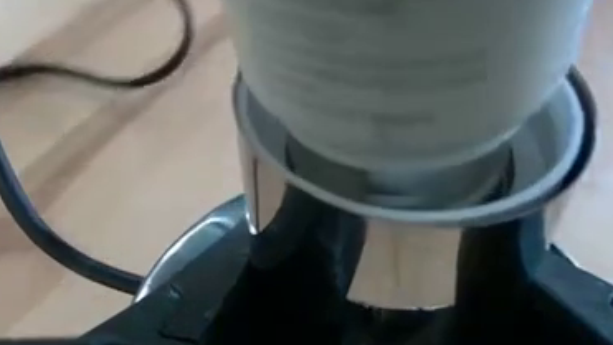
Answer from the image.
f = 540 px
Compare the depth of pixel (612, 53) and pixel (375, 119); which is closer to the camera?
pixel (375, 119)
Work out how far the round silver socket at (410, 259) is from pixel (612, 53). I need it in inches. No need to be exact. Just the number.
9
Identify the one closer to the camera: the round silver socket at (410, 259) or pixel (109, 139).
round silver socket at (410, 259)
